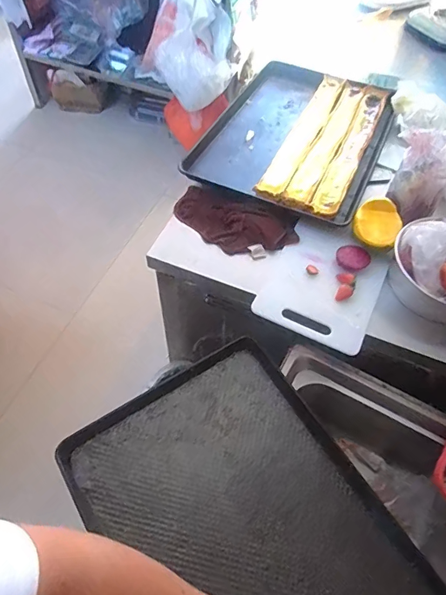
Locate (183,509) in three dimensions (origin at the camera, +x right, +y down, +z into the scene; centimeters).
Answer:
(-6.3, 33.9, 67.4)

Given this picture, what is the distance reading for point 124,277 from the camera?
1.740 metres

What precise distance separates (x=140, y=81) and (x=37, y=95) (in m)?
0.586

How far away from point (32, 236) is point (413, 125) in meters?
1.522

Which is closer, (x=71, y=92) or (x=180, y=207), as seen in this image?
(x=180, y=207)

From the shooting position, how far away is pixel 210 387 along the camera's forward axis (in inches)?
30.55

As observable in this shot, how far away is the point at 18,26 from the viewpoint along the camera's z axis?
6.827 feet

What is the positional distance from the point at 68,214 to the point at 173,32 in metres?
0.882

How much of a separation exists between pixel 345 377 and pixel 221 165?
0.551 meters

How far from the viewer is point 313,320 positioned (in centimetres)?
78.2

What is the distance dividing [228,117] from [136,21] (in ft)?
4.686

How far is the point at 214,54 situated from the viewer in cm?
173.5

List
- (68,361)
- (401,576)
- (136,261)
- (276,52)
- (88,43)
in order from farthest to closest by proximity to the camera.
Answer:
(88,43) → (276,52) → (136,261) → (68,361) → (401,576)

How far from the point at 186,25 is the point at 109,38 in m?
0.656

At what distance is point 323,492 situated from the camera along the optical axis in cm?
70.8

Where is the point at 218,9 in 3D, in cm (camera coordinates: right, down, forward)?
(-1.6, -112.5, 165.3)

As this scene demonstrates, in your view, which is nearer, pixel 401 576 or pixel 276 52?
pixel 401 576

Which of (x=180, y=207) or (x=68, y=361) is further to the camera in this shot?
(x=68, y=361)

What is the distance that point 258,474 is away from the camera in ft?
2.341

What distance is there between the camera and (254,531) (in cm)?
66.9

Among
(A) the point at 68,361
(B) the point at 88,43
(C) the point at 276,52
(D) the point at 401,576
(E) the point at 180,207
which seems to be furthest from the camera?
(B) the point at 88,43

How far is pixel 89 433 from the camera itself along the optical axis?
69.9 cm

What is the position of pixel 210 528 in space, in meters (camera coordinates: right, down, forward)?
(-0.020, 0.363, 0.665)
